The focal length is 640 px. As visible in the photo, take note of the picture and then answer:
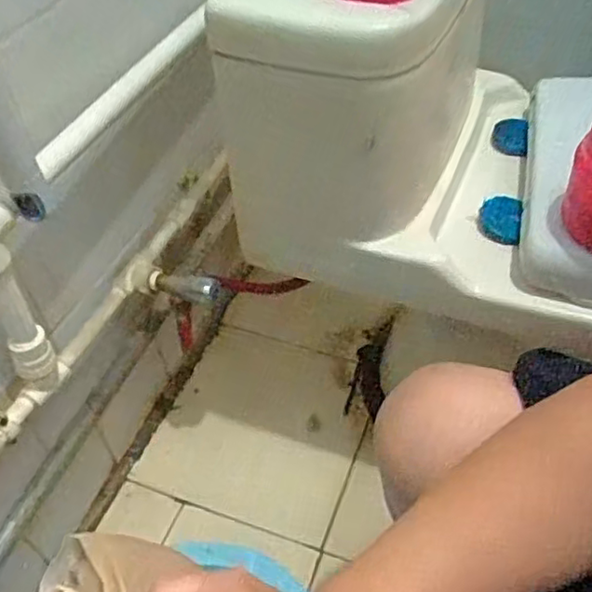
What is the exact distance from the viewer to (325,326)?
1074 millimetres

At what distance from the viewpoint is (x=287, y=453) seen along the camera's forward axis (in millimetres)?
943

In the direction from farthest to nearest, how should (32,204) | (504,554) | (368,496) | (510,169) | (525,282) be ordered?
(368,496) > (510,169) > (525,282) > (32,204) > (504,554)

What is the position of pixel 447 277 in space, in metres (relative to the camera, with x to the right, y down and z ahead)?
(0.146, -0.017, 0.612)

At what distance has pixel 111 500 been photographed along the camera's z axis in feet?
3.08

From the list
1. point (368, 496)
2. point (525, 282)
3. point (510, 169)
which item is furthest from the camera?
point (368, 496)

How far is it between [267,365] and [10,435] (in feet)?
1.55

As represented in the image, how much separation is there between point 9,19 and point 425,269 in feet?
2.19

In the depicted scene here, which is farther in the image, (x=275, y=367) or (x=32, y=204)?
(x=275, y=367)

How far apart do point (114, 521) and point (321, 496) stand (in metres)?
0.28

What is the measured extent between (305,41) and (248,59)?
0.05 meters

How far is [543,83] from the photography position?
2.407ft

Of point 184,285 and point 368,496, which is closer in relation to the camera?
point 184,285

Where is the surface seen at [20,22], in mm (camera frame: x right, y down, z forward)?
(-372, -370, 883)

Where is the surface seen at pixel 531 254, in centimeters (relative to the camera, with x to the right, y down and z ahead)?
(21.3, -3.7, 57.1)

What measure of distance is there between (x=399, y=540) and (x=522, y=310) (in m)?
0.32

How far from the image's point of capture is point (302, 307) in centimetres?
107.9

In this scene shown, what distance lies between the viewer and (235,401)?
1035mm

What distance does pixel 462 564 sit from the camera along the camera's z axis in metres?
0.34

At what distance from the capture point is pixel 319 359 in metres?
1.07

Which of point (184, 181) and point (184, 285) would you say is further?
point (184, 181)

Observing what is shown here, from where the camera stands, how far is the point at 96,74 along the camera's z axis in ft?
3.18

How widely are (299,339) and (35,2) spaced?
0.62 metres
